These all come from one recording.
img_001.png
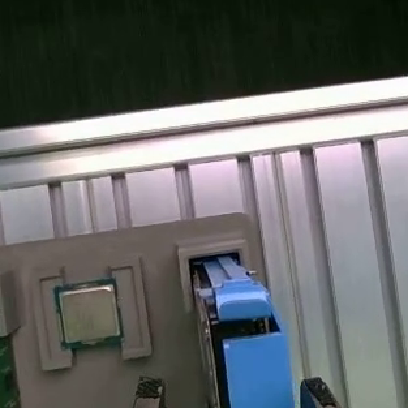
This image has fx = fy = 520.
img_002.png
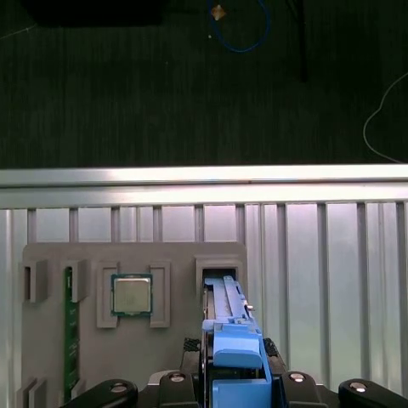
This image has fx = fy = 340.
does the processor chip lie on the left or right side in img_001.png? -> left
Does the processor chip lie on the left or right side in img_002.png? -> left
